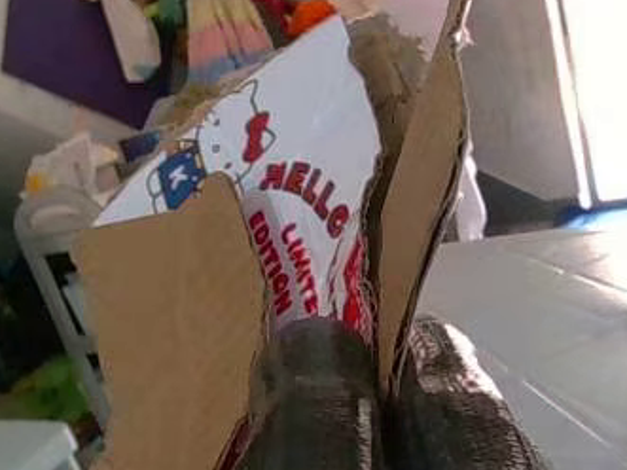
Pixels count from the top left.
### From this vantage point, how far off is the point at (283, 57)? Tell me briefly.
The point at (283, 57) appears at a camera distance of 16.8 cm.

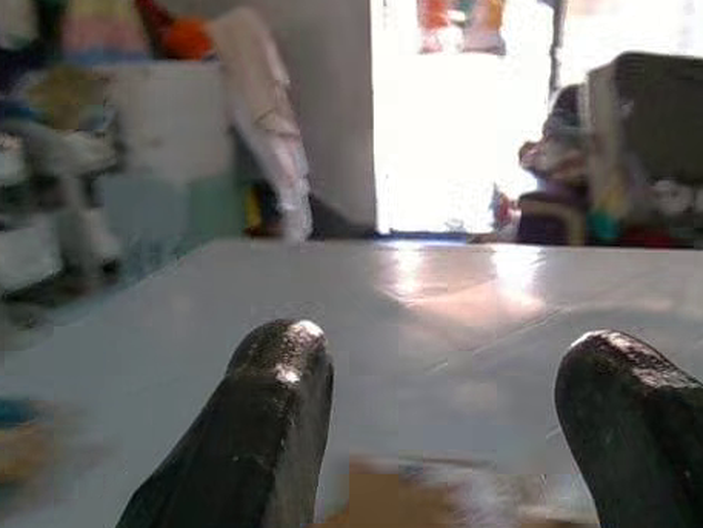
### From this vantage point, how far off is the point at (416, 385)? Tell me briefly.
The point at (416, 385) appears at a camera distance of 43.3 cm.

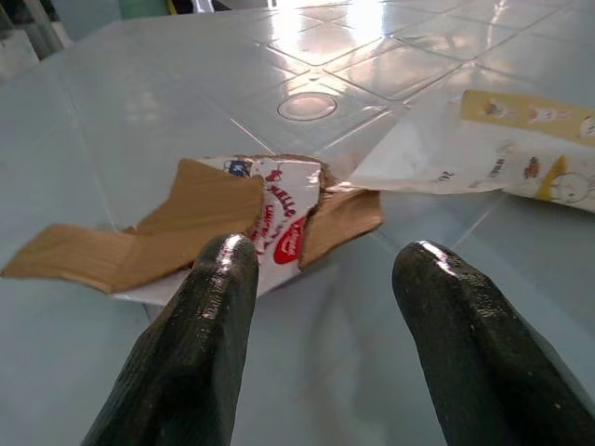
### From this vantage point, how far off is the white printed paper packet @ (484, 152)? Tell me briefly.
The white printed paper packet @ (484, 152) appears at a camera distance of 18.8 cm.

